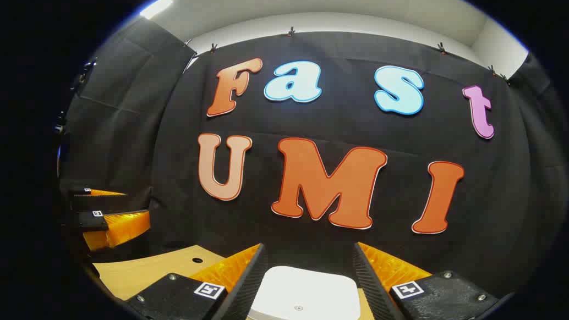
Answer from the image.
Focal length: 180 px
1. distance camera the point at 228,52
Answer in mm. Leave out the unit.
772
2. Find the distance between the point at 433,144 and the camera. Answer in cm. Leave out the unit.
40.2
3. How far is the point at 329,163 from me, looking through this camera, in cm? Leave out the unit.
52.5
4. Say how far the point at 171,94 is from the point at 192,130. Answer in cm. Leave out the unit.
27.8
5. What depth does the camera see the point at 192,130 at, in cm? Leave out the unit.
79.1
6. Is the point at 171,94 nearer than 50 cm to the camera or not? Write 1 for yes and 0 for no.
0
